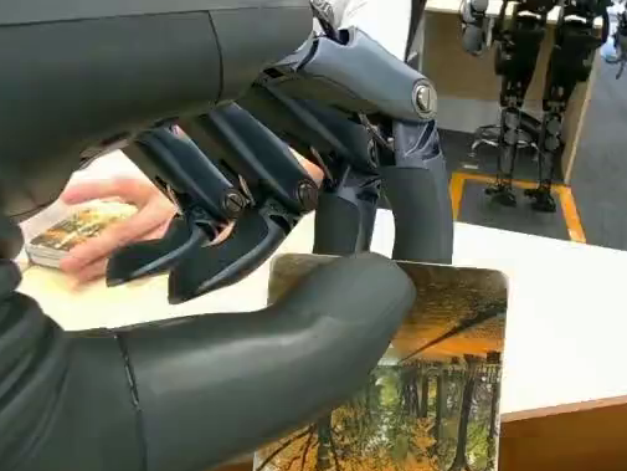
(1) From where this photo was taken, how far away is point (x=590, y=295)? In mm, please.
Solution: 429 mm
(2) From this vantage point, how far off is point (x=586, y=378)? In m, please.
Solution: 0.35 m
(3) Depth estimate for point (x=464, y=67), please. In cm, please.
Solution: 249 cm
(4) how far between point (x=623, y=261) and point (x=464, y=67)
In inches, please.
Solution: 88 in
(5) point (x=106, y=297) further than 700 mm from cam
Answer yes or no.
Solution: no
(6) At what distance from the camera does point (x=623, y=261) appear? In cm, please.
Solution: 47 cm
